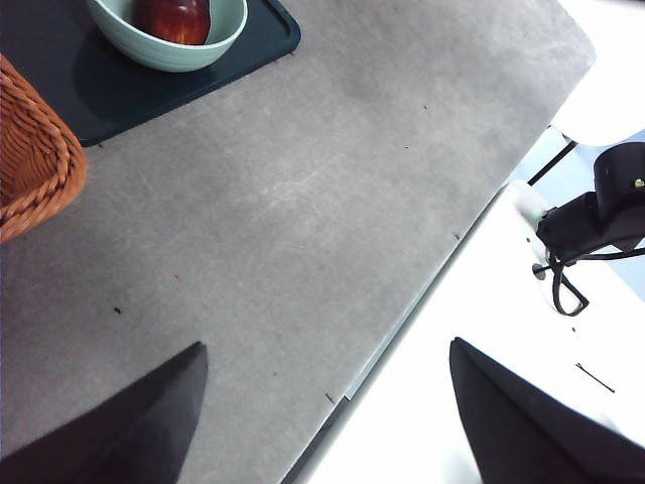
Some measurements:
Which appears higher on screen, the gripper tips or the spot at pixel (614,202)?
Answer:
In the frame, the spot at pixel (614,202) appears higher than the gripper tips.
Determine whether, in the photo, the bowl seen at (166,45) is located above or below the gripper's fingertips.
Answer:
In the photo, the bowl seen at (166,45) is above the gripper's fingertips.
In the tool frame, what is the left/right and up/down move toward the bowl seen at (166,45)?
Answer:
It's 4.6 inches left and 3.5 inches up in the gripper's frame.
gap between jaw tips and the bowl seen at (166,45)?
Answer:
Looks like 11.5 inches.
